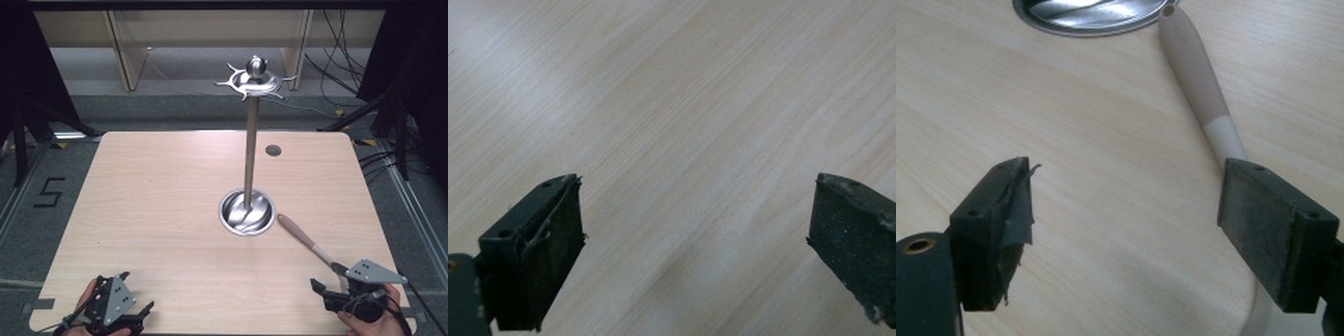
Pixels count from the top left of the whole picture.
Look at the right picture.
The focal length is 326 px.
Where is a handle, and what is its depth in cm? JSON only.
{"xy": [1193, 60], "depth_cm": 21.5}
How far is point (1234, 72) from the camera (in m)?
0.22
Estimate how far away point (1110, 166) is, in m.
0.18
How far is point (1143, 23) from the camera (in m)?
0.25
